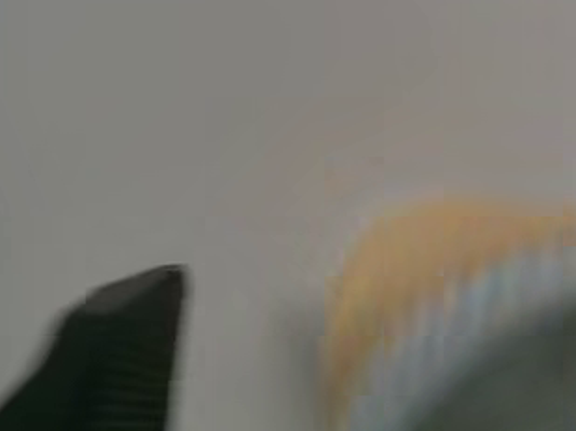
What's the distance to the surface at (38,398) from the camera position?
6.9 cm

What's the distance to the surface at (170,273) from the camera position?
10.0 cm

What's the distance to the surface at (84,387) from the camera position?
7.1 cm

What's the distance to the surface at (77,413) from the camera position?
6.8 cm

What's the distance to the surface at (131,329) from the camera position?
8.2 cm

